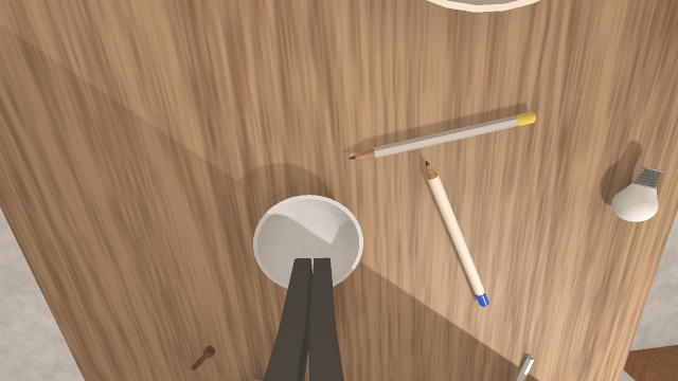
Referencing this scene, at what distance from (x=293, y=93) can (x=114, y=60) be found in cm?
11.2

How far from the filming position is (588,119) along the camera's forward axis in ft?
0.736

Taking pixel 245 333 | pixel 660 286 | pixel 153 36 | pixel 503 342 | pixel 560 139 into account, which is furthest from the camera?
pixel 660 286

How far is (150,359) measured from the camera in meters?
0.264

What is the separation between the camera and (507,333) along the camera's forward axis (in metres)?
0.290

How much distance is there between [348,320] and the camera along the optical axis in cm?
26.8

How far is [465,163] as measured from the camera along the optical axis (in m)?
0.228

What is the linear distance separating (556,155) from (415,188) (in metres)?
0.114

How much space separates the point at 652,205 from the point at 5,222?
1.518m

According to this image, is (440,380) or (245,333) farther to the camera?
(440,380)

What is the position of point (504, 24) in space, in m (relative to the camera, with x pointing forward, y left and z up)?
(0.198, -0.111, 0.111)

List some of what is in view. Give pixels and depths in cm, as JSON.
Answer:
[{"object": "pencil", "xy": [447, 135], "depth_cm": 21.1}, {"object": "pen", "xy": [456, 235], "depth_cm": 23.8}, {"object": "bolt", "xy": [207, 352], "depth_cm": 25.6}, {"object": "bulb", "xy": [639, 197], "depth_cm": 22.7}, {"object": "bowl", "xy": [307, 237], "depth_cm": 23.3}]

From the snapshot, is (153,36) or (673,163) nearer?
(153,36)

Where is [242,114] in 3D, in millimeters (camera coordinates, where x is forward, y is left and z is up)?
(202, 66, 52)

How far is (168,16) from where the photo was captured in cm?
18.0

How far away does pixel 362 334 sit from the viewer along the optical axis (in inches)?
10.82

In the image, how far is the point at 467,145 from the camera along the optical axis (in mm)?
223

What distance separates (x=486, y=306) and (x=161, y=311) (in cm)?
28.8
